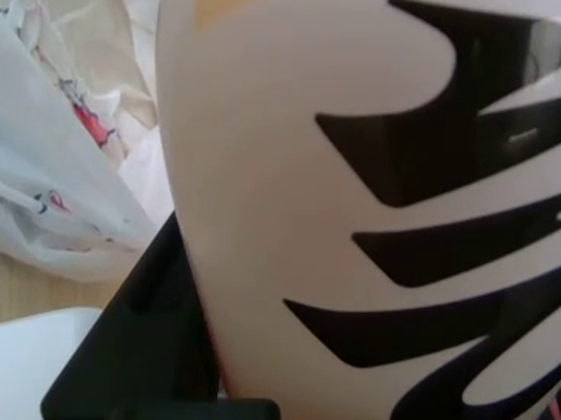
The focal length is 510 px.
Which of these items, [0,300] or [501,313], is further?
[0,300]

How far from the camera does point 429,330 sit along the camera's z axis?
6.5 centimetres

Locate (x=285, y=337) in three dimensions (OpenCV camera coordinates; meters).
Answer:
(0.001, 0.018, 0.072)

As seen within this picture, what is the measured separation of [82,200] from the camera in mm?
195

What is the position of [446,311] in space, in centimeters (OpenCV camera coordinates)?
(2.1, 1.3, 6.4)

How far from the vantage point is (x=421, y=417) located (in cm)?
7.5

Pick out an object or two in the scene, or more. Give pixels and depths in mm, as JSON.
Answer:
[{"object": "glossy white bottle", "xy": [450, 168], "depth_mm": 54}]

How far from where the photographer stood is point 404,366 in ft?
0.228

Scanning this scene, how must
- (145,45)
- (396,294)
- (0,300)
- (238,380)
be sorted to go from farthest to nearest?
(145,45) → (0,300) → (238,380) → (396,294)

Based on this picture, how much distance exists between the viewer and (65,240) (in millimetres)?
191

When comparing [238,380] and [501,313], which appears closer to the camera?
[501,313]

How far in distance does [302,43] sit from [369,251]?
0.084 feet

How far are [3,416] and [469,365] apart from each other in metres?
0.093

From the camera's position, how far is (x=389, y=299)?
0.064 meters

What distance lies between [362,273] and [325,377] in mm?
21

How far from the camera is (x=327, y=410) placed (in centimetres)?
7.8

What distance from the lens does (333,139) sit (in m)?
0.055

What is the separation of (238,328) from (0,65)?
132 millimetres
